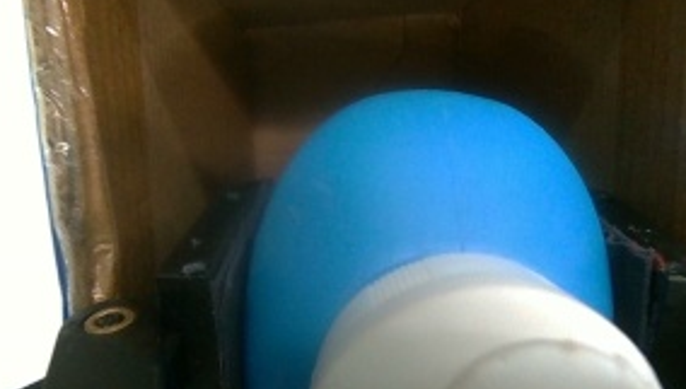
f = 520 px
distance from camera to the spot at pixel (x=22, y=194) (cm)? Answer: 23.8
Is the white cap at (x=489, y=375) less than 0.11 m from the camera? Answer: Yep.
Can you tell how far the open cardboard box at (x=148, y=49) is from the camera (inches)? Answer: 3.8
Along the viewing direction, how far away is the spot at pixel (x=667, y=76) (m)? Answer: 0.089
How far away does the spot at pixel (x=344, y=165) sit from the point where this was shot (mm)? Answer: 78
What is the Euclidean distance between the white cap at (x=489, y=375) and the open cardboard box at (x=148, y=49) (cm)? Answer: 8.2
